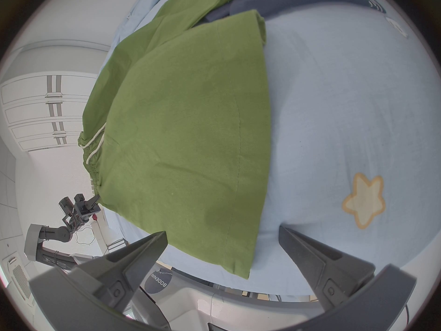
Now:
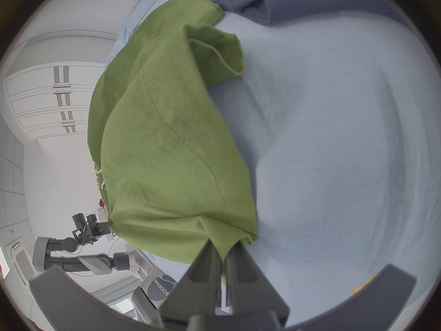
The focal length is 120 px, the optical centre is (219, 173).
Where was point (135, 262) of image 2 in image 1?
hidden
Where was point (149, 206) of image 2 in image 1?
[146, 174]
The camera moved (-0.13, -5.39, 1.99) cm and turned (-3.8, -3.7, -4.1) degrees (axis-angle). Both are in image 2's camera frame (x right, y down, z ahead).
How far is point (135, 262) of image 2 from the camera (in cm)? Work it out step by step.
Match in image 1: hidden, so can't triangulate
Depth by eye ≈ 35.2 cm
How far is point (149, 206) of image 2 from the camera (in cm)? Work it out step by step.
Match in image 1: (146, 174)
Lens distortion: too large to triangulate
Depth by eye ≈ 13.1 cm
